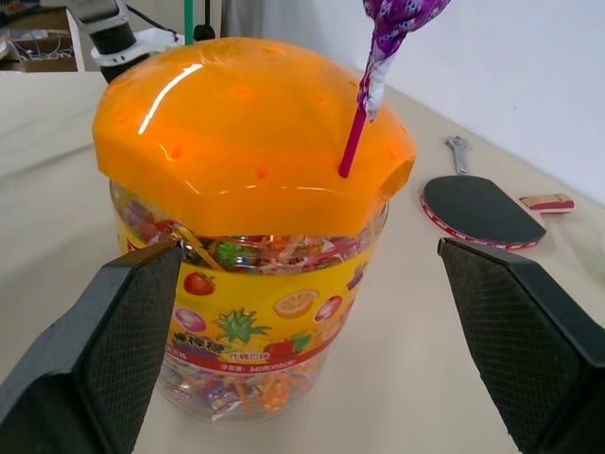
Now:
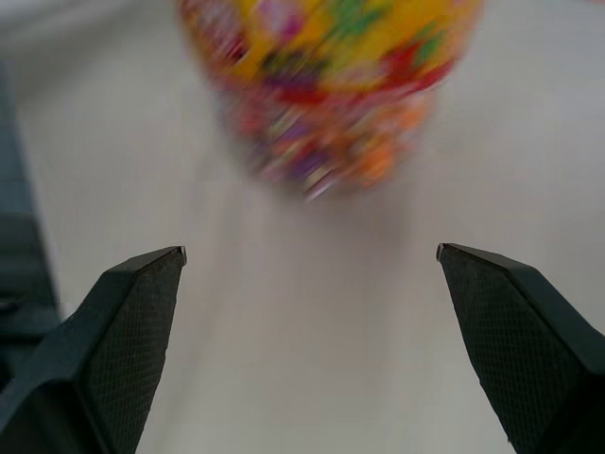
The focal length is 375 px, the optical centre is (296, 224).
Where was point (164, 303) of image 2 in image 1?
on the gripper
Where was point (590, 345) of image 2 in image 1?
on the gripper
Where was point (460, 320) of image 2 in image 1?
on the gripper
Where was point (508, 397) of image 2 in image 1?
on the gripper
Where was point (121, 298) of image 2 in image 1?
on the gripper
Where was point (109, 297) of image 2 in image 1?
on the gripper
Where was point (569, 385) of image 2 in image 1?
on the gripper
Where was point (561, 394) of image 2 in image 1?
on the gripper
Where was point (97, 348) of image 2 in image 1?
on the gripper
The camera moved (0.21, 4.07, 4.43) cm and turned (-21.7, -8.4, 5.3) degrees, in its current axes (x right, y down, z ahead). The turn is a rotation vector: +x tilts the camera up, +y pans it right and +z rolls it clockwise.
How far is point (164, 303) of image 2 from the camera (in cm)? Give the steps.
Same point in image 1: it moves with the camera, so can't triangulate
Depth ~ 8.8 cm
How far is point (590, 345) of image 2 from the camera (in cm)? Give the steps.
Same point in image 1: it moves with the camera, so can't triangulate
Depth ~ 5.8 cm
